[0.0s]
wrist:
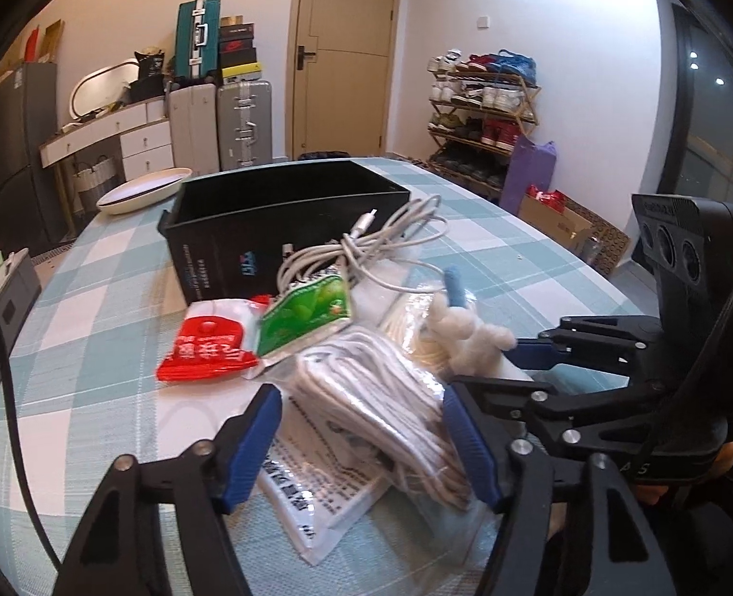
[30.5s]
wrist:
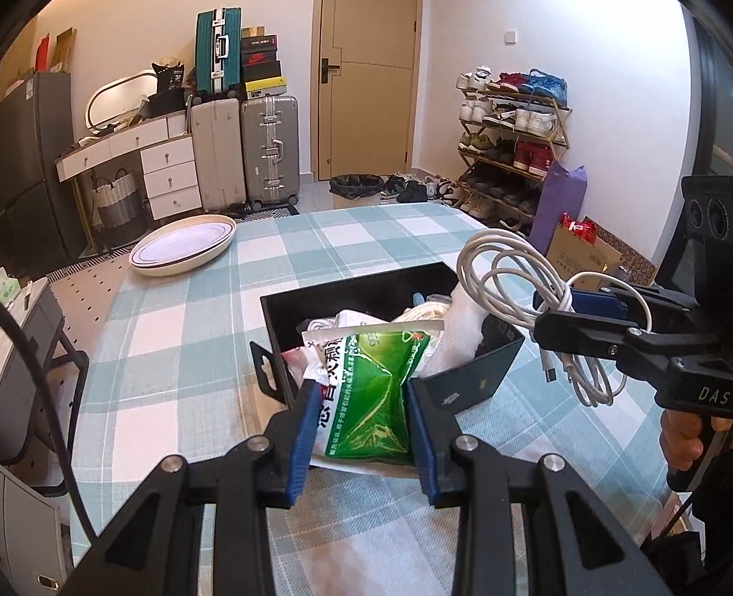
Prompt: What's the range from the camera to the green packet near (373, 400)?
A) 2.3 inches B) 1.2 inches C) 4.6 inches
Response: C

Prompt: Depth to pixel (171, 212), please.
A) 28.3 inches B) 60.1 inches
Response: B

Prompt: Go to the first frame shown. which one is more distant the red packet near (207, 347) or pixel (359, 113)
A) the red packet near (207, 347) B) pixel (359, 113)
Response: B

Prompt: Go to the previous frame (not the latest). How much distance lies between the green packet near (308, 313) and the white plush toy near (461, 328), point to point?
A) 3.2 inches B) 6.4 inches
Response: A

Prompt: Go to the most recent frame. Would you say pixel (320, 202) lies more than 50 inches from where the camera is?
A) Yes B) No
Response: A

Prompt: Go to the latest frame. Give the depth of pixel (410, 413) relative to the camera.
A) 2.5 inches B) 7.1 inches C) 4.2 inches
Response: C

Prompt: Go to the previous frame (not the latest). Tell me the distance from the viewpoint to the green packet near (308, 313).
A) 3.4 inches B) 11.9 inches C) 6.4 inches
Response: C

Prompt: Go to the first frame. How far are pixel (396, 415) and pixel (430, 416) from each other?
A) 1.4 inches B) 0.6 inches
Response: B

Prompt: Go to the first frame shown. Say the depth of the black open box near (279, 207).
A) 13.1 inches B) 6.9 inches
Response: B

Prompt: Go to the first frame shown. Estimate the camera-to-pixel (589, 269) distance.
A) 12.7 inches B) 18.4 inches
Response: A

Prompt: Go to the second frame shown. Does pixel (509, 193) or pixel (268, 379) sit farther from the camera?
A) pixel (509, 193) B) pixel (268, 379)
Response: A

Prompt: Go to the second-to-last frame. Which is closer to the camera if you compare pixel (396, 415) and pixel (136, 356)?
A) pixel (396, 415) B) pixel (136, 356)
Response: A

